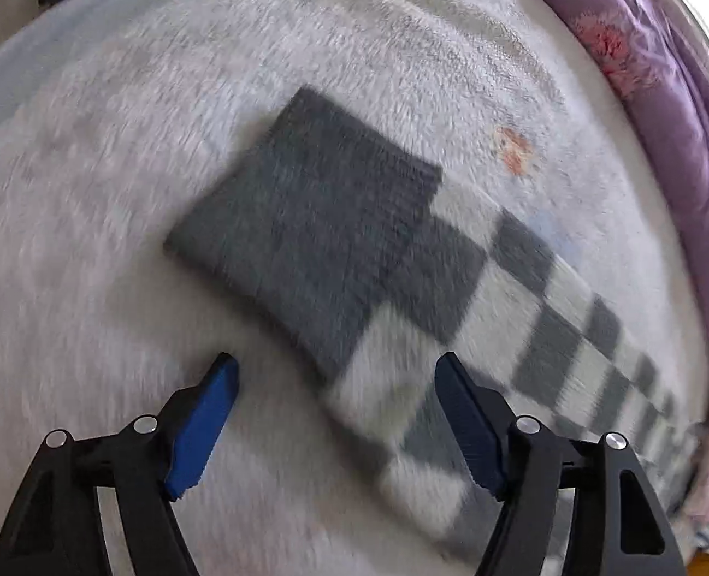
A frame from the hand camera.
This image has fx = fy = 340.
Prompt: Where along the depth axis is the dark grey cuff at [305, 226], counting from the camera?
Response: Looks like 111 millimeters.

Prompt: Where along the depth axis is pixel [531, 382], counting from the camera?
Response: Looks like 143 millimeters.

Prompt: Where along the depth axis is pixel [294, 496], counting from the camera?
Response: Looks like 105 millimeters.

